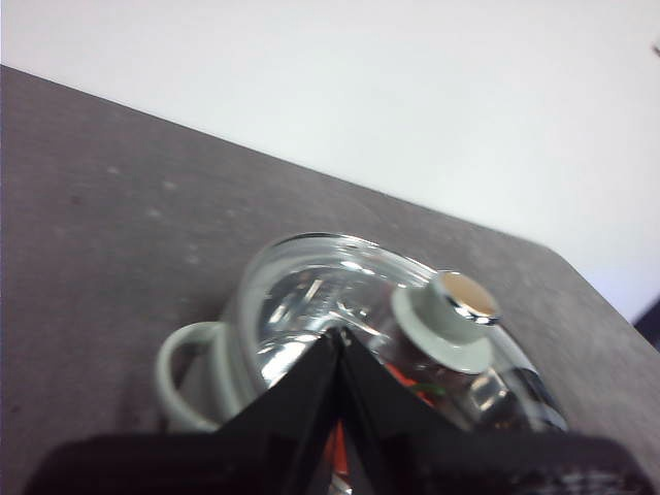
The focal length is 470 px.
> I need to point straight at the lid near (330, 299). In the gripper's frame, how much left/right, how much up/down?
6 mm left / 97 mm down
